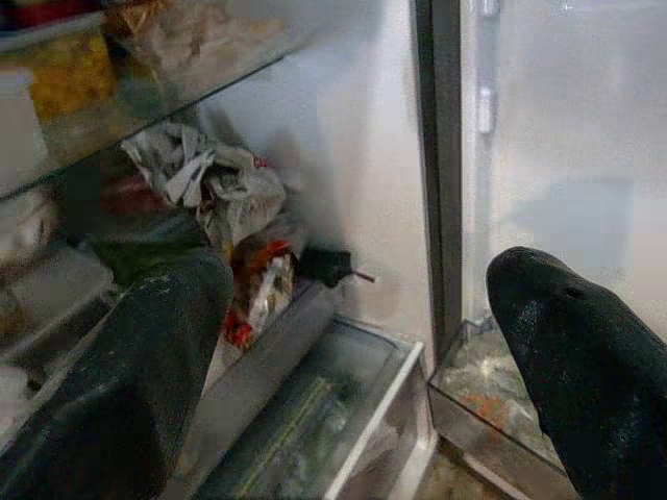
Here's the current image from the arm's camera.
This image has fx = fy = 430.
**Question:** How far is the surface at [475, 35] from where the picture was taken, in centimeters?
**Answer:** about 30.7 cm

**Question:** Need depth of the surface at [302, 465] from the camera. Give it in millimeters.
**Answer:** about 503 mm

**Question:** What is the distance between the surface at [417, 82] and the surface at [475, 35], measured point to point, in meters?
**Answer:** about 0.062 m

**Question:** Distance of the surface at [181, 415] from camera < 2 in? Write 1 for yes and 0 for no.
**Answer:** 0

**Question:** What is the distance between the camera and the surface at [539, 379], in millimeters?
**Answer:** about 81 mm

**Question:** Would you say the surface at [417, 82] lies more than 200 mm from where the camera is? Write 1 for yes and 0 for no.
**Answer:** 1

